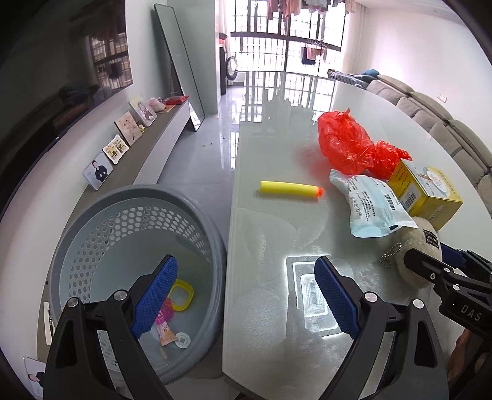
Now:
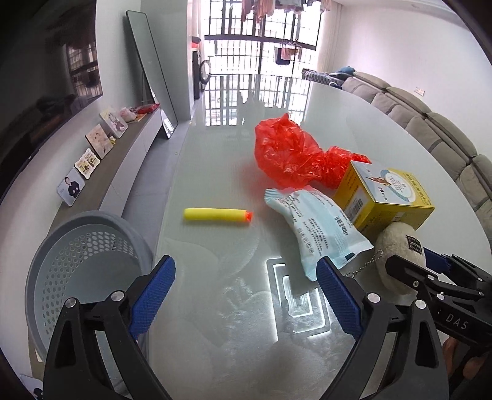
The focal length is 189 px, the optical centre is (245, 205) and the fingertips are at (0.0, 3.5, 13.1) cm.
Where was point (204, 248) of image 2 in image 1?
[282, 218]
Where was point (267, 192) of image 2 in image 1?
[332, 175]
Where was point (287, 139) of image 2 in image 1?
[349, 131]
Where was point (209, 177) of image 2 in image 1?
[275, 158]
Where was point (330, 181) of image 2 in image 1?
[379, 171]
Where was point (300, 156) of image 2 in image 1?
[359, 147]
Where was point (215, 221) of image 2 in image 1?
[289, 195]
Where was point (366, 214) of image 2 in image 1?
[418, 206]
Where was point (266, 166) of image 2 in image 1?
[330, 153]
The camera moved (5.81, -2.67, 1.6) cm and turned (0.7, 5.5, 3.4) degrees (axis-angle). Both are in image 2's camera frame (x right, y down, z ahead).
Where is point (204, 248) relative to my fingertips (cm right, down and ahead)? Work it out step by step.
Match in image 1: (282, 218)
Lens distortion: small
Without the rotation = (282, 218) rotated by (-0.7, -5.5, -3.4) degrees = (264, 218)
Parallax in x = 264 - 204 = 60 px
Pixels from centre = 264 - 245 = 19 px
Depth = (focal length · move right - pixels from centre · move ahead) / parallax = (189 · 5.81 - 19 · 1.6) / 60 = (1098.09 - 30.4) / 60 = 1067.69 / 60 = 17.8 cm
Right of the camera = (x - centre x) · depth / focal length = (204 - 245) · 17.8 / 189 = -3.9 cm
Down from the camera = (y - centre y) · depth / focal length = (248 - 205) · 17.8 / 189 = 4.0 cm
From the fingertips = (right, down, depth) - fingertips = (-3.9, 4.0, 17.8) - (0.0, 3.5, 13.1) = (-3.9, 0.5, 4.7) cm
Between the fingers? no
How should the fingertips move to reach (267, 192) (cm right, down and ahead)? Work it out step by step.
Match in image 1: (332, 175)
Lens distortion: too large to triangulate
Depth ≈ 20.6 cm
Right of the camera = (x - centre x) · depth / focal length = (267 - 245) · 20.6 / 189 = 2.4 cm
Down from the camera = (y - centre y) · depth / focal length = (192 - 205) · 20.6 / 189 = -1.4 cm
From the fingertips = (right, down, depth) - fingertips = (2.4, -1.4, 20.6) - (0.0, 3.5, 13.1) = (2.4, -4.9, 7.5) cm
Between the fingers? no
